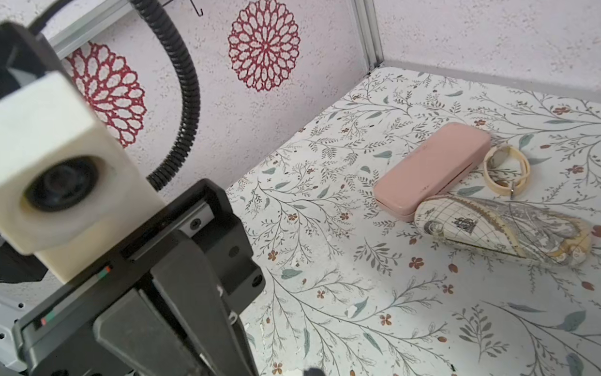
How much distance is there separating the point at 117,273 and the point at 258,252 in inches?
16.38

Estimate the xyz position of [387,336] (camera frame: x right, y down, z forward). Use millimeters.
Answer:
(94, 156, 374)

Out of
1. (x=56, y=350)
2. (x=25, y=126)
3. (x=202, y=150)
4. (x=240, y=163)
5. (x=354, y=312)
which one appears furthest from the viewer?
(x=240, y=163)

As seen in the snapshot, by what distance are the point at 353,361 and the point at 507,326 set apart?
0.502ft

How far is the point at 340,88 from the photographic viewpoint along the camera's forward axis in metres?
0.85

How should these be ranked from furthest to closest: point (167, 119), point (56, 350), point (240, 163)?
point (240, 163)
point (167, 119)
point (56, 350)

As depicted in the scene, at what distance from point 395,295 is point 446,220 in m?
0.10

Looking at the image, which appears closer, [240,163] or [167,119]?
[167,119]

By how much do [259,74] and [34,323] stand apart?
672 millimetres

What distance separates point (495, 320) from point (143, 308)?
358 millimetres

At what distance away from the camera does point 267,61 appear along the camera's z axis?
71.8 centimetres

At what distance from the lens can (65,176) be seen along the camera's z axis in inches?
3.13

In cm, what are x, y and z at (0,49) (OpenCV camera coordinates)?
(-7.2, -3.1, 6.9)

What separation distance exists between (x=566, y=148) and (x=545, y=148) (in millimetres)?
20

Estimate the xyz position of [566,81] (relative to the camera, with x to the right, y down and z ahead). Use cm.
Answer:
(39.5, -15.0, 56.2)

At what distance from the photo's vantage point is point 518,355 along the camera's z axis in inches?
12.89

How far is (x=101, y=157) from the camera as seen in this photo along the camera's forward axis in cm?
8.2

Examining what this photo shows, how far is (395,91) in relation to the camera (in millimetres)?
700

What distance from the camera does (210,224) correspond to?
15.6 centimetres

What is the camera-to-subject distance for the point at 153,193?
0.431ft

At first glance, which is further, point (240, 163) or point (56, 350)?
point (240, 163)

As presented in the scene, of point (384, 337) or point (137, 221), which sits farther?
point (384, 337)

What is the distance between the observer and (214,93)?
67.8 cm
